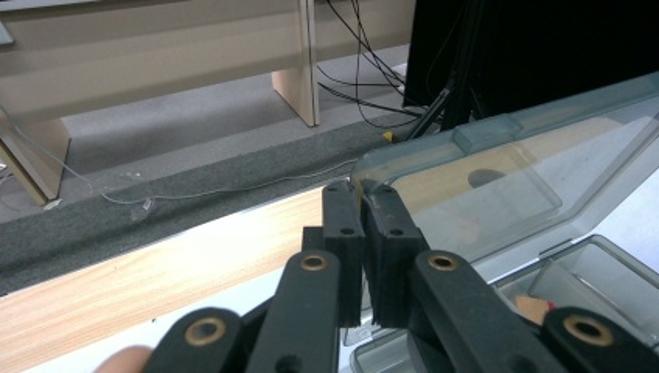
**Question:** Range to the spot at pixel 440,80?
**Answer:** 1.43 m

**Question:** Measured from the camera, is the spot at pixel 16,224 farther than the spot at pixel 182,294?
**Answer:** Yes

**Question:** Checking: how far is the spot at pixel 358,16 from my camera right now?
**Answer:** 1.46 m

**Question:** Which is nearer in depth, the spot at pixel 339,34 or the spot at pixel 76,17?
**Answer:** The spot at pixel 76,17

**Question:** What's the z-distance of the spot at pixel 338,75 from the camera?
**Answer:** 2.26 m

